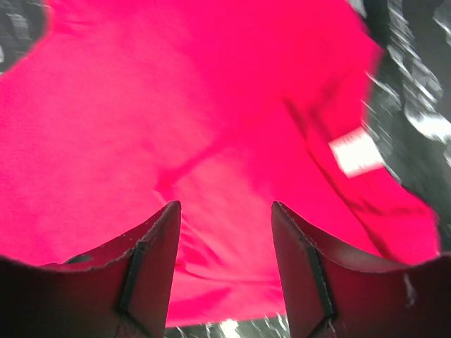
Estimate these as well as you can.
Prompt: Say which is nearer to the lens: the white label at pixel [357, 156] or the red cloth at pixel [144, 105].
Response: The white label.

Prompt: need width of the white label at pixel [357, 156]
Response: About 3.4 cm.

